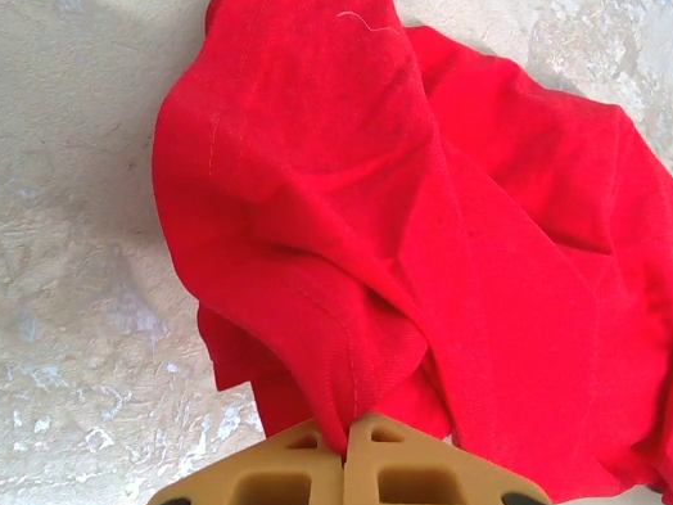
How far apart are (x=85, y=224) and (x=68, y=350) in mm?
39

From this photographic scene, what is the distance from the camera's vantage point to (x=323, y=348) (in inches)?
3.64

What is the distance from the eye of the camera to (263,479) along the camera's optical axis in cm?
7.2

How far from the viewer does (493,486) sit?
65 millimetres

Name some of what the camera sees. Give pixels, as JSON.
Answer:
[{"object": "inside-out t-shirt", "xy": [447, 231]}]

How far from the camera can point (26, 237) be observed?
147 millimetres

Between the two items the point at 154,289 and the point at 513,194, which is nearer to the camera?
the point at 154,289

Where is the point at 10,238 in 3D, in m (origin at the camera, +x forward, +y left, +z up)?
(0.145, 0.095, 0.004)

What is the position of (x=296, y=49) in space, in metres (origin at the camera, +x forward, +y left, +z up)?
(0.169, 0.014, 0.068)

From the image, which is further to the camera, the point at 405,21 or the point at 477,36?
the point at 477,36

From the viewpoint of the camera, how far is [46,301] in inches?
5.91

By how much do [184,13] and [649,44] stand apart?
1.160 ft

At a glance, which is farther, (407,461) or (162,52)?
(162,52)

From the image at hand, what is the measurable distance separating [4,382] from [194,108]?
0.10 meters

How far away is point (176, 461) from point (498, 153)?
19.9cm

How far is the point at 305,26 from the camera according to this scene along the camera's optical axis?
0.17 meters

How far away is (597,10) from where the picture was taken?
12.94 inches

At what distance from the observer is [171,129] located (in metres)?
0.14
